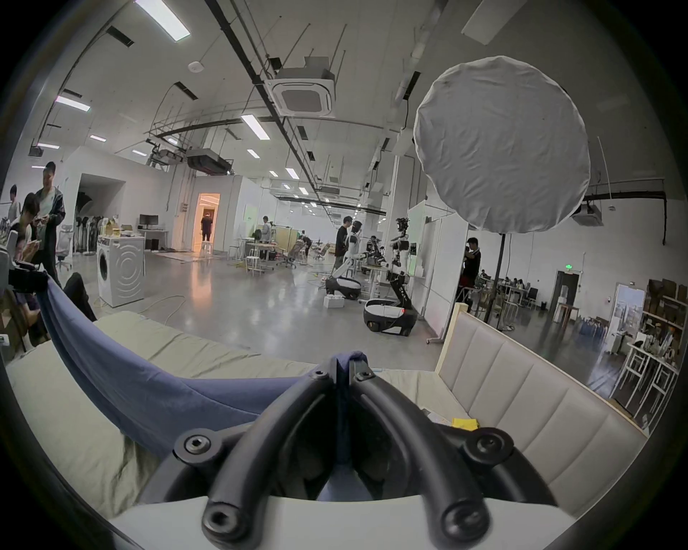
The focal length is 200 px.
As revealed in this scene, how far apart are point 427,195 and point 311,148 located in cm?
444.8

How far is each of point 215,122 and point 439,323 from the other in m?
6.317

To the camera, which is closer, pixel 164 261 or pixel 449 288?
pixel 449 288

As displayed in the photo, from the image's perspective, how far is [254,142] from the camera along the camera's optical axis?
560.3 centimetres

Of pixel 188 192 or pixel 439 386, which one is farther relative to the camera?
pixel 188 192

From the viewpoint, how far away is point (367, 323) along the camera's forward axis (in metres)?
2.705

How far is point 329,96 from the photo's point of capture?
2278 millimetres

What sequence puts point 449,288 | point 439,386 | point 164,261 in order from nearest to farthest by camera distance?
point 439,386, point 449,288, point 164,261

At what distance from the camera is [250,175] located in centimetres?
662.1

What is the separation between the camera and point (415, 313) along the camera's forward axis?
102.13 inches

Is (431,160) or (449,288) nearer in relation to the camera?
(431,160)

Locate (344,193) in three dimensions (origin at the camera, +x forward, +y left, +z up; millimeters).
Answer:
(6894, -25, 2925)

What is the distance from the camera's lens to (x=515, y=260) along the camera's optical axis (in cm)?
569.9

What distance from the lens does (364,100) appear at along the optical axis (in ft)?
12.549

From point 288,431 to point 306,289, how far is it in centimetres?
434.5

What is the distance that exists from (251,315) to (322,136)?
6305mm

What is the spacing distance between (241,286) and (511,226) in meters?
4.132

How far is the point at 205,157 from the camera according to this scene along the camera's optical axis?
472.3 centimetres

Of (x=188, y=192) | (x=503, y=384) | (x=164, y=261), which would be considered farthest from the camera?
(x=188, y=192)

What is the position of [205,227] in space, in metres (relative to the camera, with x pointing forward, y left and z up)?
(5.988, 4.876, 1.663)

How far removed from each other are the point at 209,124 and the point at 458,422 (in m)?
6.348

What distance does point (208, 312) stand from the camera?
7.497ft

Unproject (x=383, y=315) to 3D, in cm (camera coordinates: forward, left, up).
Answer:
(250.3, -49.2, -50.7)
